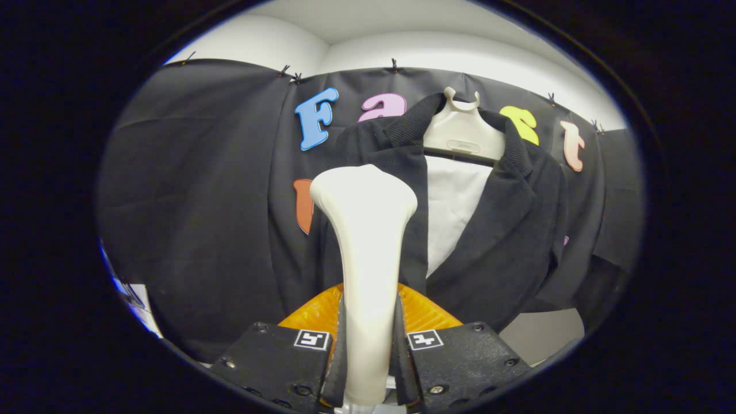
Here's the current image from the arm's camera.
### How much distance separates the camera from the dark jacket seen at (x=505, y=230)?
174 millimeters

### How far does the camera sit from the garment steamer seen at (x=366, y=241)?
116 millimeters

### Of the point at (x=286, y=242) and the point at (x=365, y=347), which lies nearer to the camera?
the point at (x=365, y=347)

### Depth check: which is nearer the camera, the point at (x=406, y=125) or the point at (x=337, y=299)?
the point at (x=337, y=299)

